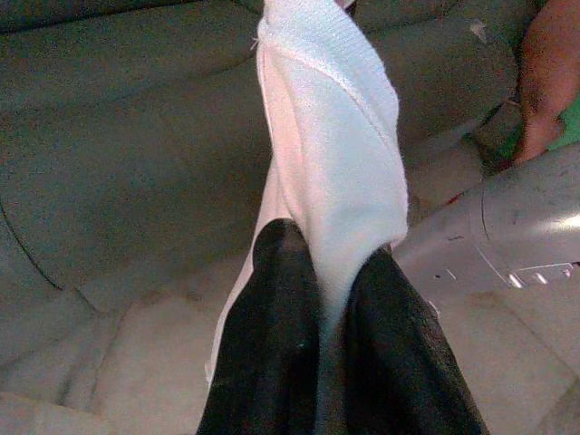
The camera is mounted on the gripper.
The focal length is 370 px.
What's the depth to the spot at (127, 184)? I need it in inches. 18.5 inches
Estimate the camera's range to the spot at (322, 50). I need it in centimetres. 8.3 centimetres
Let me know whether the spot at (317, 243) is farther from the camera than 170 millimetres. no
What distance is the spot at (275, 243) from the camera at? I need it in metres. 0.074 metres
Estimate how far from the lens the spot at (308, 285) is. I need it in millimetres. 66 millimetres
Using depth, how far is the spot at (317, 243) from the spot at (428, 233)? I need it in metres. 0.312 metres
